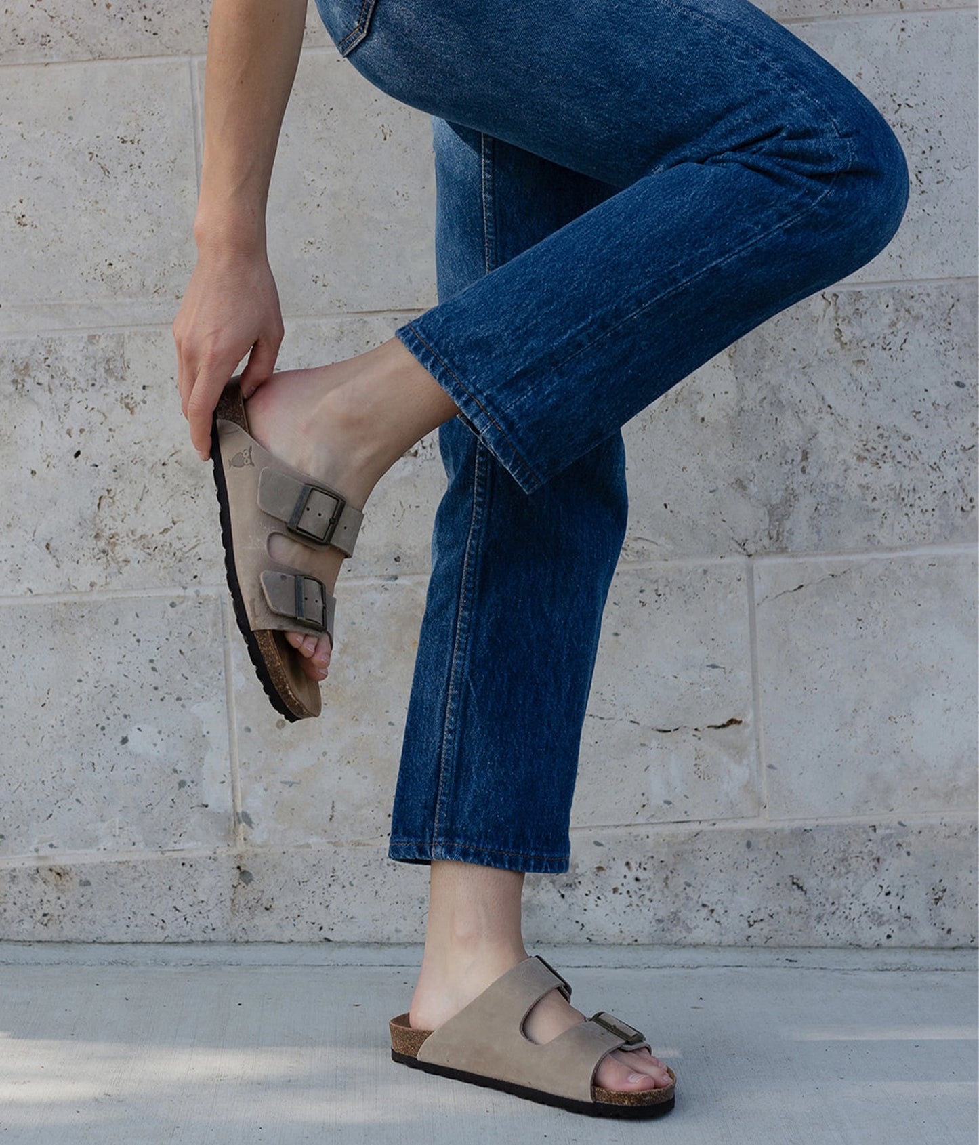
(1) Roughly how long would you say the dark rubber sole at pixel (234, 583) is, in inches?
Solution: Approximately 9.0 in
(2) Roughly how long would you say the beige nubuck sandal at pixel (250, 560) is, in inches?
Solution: Approximately 9.8 in
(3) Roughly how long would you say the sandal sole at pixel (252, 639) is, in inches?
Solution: Approximately 9.4 in
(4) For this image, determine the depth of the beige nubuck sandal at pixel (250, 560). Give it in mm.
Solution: Approximately 1195 mm
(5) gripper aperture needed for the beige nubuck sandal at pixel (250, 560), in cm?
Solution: Approximately 9.5 cm
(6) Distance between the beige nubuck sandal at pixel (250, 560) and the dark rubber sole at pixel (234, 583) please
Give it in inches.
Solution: Approximately 0.9 in
